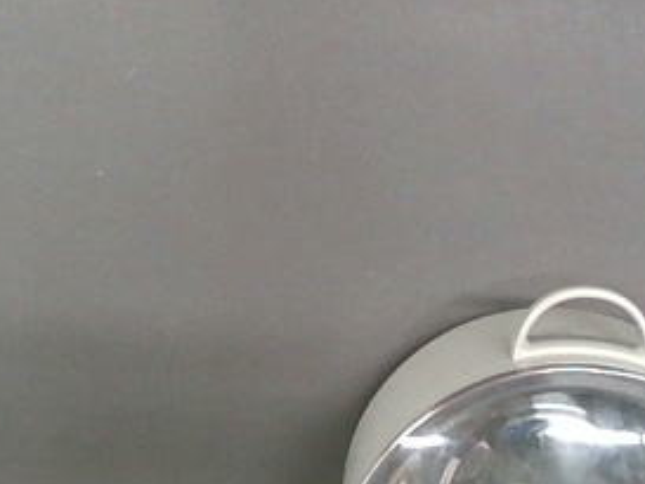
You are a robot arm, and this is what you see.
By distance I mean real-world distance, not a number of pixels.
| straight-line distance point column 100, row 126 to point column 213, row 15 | 10.0 cm. |
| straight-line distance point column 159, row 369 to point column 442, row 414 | 21.9 cm. |
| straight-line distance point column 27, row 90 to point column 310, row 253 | 20.5 cm. |
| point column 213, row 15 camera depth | 56.7 cm. |
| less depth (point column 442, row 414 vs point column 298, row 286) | Point column 442, row 414. |
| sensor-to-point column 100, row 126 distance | 58.3 cm. |
